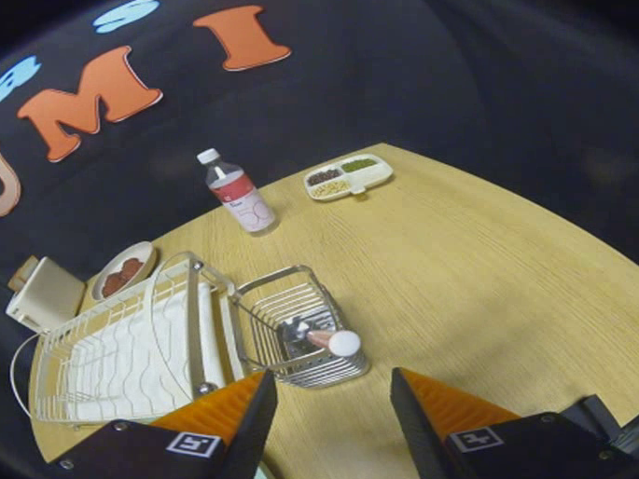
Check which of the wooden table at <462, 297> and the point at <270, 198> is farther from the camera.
point at <270, 198>
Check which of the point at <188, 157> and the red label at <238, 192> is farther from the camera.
point at <188, 157>
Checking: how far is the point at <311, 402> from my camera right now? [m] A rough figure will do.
0.22
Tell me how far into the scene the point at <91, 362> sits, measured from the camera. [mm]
351
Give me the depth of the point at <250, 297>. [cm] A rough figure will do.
36
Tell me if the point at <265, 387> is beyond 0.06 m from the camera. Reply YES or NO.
YES
